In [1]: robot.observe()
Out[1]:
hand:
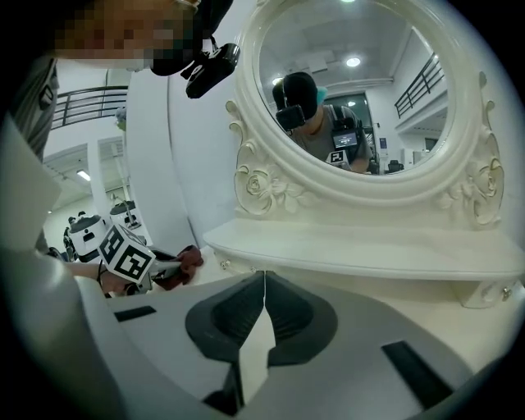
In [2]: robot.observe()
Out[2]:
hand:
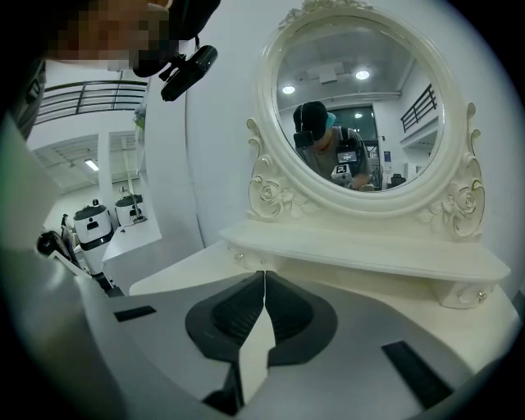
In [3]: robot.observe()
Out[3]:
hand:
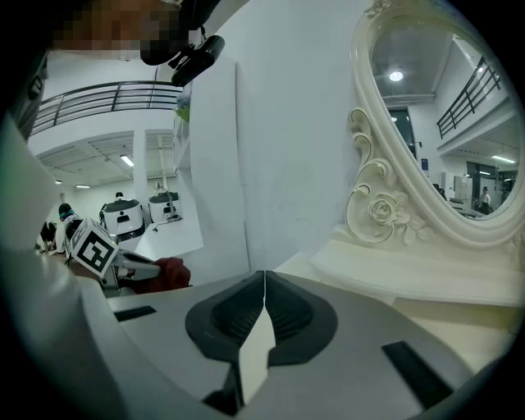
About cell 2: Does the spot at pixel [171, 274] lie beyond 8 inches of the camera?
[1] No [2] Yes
2
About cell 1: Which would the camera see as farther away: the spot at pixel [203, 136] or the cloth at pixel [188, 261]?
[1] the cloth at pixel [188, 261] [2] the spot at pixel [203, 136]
2
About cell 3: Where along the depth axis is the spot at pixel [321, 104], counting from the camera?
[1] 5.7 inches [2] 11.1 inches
2
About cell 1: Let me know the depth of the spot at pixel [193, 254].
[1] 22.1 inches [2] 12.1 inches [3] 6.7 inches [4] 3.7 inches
2
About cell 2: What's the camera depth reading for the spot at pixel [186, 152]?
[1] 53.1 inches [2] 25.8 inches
2
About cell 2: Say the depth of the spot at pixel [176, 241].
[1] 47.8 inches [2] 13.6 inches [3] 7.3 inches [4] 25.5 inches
4
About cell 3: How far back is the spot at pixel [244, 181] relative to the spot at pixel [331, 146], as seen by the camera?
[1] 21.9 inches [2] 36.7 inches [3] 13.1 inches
3
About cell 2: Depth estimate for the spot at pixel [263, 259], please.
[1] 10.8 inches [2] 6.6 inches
1
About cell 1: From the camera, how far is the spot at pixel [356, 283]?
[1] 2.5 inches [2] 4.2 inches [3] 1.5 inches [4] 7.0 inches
4
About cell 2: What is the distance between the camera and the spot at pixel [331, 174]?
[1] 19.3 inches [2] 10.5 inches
2
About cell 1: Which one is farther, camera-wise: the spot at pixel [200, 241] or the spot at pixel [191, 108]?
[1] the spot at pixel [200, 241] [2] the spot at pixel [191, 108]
1
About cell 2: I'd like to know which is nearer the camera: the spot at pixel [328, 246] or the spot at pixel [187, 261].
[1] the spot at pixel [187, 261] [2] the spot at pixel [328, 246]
2
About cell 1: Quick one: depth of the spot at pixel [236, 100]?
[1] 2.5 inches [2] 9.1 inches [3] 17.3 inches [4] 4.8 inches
2
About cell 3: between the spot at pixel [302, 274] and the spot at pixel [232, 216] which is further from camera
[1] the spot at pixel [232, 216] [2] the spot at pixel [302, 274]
1
